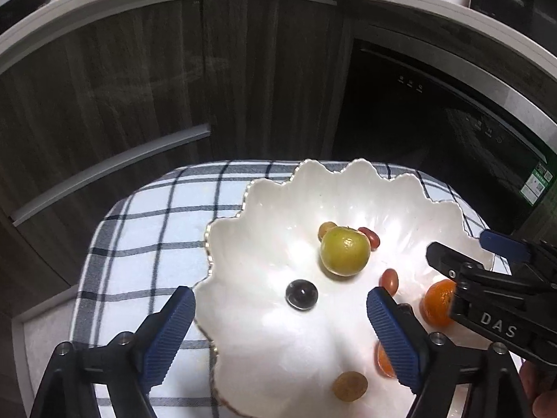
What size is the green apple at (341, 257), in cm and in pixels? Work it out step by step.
Physical size ≈ 4.4 cm
Edges: (335, 274), (352, 229)
Size in pixels = √((352 − 335)² + (274 − 229)²) = 48 px
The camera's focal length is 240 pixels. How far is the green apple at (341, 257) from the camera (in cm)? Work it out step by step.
Depth = focal length × physical size ÷ size in pixels = 240 × 4.4 ÷ 48 = 22.0 cm
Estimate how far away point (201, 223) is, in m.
0.267
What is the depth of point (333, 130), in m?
0.739
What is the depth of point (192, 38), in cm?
35.3
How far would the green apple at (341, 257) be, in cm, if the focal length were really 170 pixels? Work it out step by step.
Depth = focal length × physical size ÷ size in pixels = 170 × 4.4 ÷ 48 = 15.6 cm
